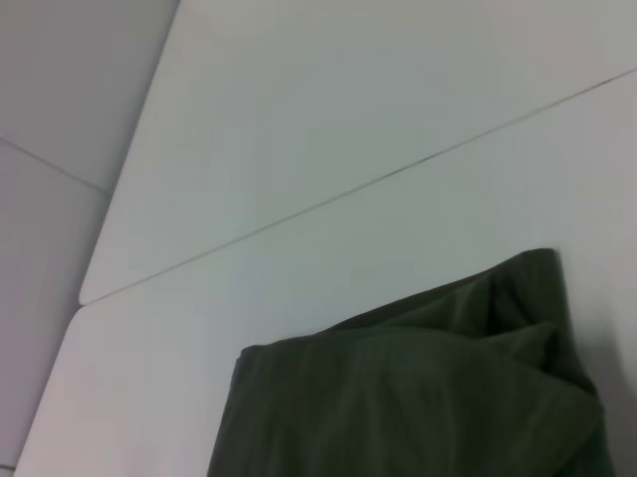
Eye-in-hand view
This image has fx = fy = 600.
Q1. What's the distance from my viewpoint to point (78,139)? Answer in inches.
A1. 35.3

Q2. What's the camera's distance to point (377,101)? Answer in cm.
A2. 48.3

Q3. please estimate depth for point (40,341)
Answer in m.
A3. 0.790

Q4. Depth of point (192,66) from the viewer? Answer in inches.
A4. 35.1

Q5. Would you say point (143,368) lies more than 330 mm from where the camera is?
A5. Yes

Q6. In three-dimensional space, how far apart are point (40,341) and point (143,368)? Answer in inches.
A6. 10.8

